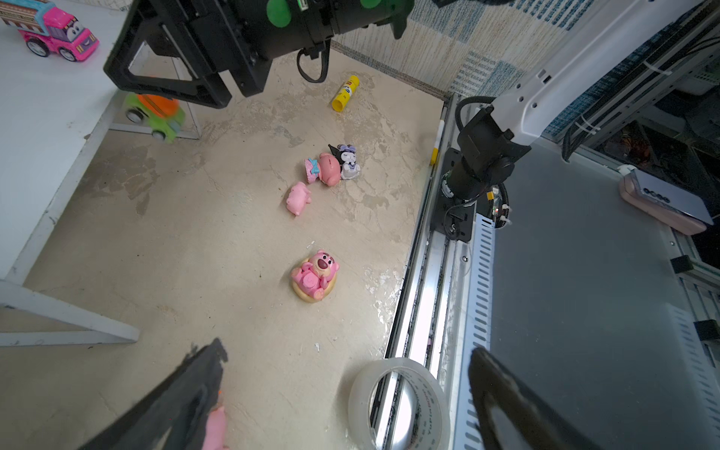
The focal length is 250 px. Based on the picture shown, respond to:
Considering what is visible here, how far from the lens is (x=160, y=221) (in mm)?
340

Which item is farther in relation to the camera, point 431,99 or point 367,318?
point 431,99

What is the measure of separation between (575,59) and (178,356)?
520 mm

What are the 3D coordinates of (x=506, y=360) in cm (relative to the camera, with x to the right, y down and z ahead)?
(22.3, 18.6, 34.8)

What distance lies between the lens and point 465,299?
0.379m

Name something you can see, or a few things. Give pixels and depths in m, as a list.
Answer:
- green-orange car (156, 113): 0.230 m
- pink bear (315, 275): 0.316 m
- yellow tube (345, 93): 0.511 m
- small pink pig (216, 428): 0.242 m

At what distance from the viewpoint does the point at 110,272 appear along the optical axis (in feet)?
0.981

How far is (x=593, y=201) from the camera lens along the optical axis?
0.551 m

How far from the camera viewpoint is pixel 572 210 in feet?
1.715

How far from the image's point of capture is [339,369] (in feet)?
0.990

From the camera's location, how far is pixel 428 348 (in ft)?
1.114

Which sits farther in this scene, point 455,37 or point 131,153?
point 455,37

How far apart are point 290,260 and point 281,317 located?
0.071 meters

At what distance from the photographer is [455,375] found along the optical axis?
1.069ft

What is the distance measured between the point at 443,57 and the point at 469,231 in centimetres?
41.7

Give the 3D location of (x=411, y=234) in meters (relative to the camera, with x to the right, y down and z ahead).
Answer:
(0.108, 0.026, 0.416)

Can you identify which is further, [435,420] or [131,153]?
[131,153]

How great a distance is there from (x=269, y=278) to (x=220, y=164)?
194 mm
